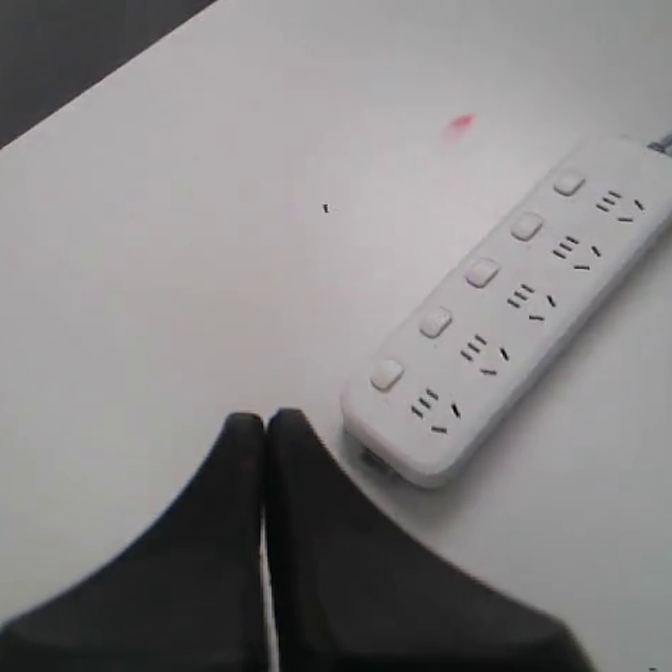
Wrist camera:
Input: Any idea how wide the power strip near (521, 300) is (inches)?
Output: 2.9
Input: Estimate the distance between the camera and the power strip near (521, 300). Use inches.
Output: 15.3
